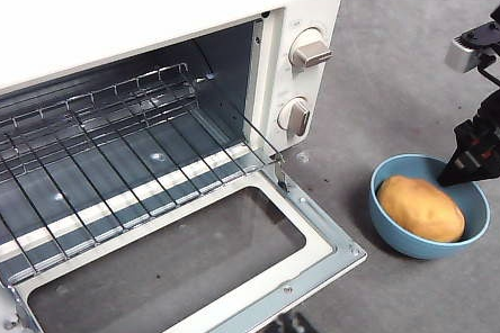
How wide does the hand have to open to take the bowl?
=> 11.6 centimeters
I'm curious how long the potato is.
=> 9.0 centimeters
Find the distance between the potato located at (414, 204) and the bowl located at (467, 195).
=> 6.6 centimeters
